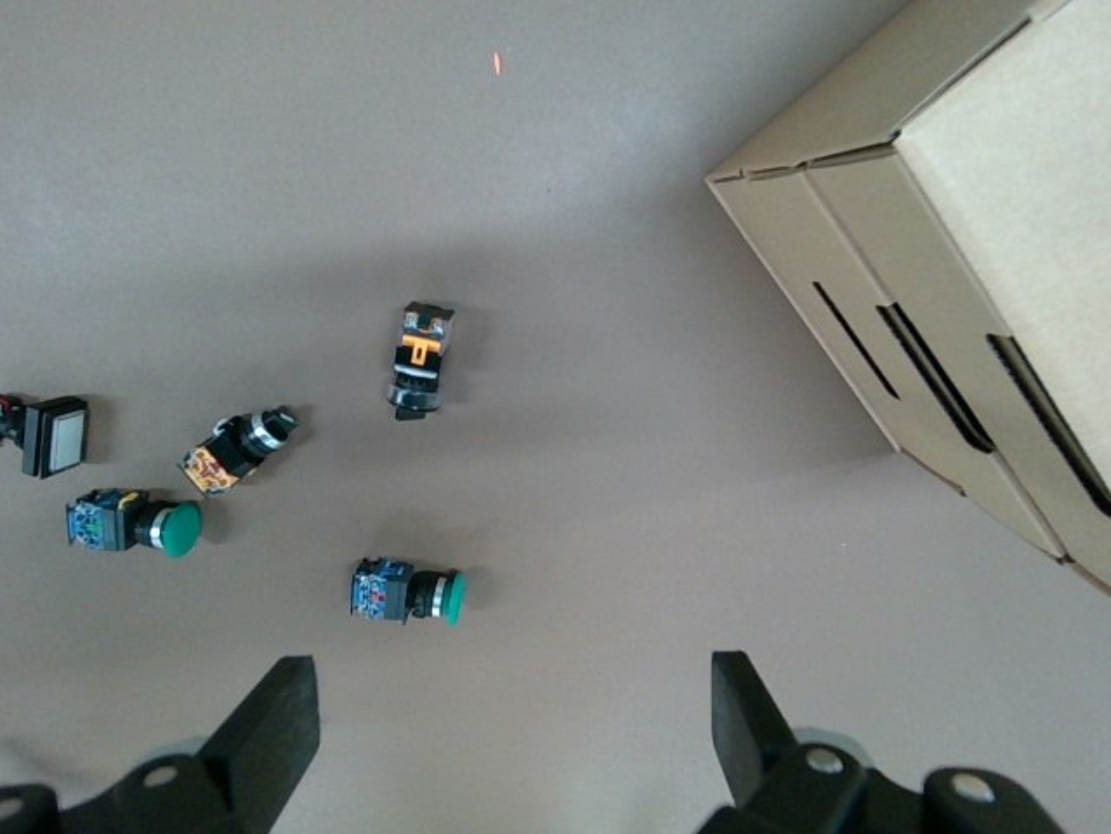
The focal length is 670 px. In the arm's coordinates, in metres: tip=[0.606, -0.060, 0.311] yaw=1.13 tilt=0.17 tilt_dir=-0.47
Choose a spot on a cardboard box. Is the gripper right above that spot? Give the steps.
Cardboard box: at (924, 204)
Going straight down, the gripper lands at: (541, 377)
Offset right in the picture ≈ 0.123 m
Offset up in the picture ≈ 0.108 m
Picture right, in the arm's axes = (cos(yaw), sin(yaw)) = (cos(1.13), sin(1.13)) = (0.427, 0.904)
Picture up, in the arm's axes = (-sin(yaw), cos(yaw)) = (-0.904, 0.427)
Move = offset right × picture right + offset up × picture up = 0.123 × (0.427, 0.904) + 0.108 × (-0.904, 0.427) = (-0.045, 0.157) m
New position = tip + move = (0.606, -0.060) + (-0.045, 0.157) = (0.561, 0.097) m
Distance to move = √((-0.045)² + 0.157²) = 0.163 m
Lined up (within 0.02 m)? 0.163 ≥ 0.02, so no
